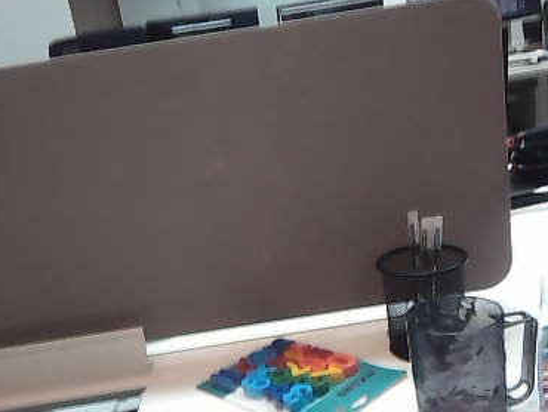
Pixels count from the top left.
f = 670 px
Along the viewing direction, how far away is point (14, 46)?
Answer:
2.343 meters
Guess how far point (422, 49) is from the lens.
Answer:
0.703 meters
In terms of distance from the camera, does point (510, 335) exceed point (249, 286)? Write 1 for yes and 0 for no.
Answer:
0
